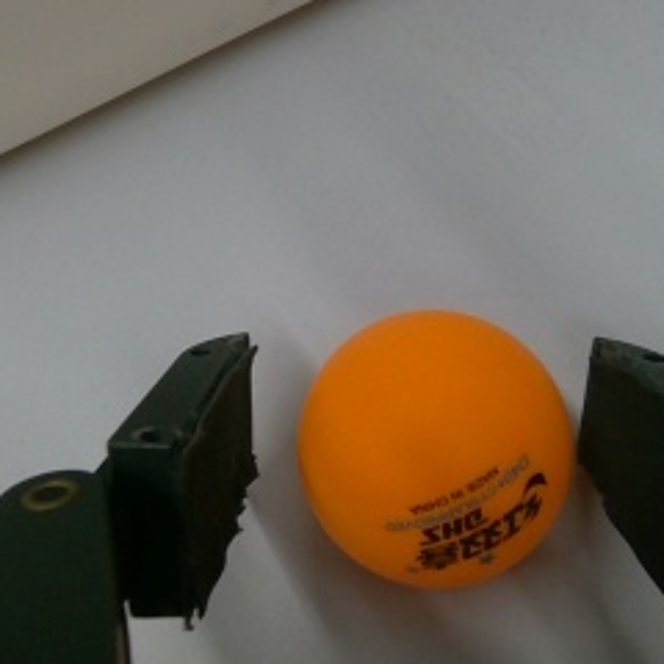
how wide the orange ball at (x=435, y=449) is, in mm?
~37 millimetres.
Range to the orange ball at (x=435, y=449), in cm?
~7.3 centimetres.
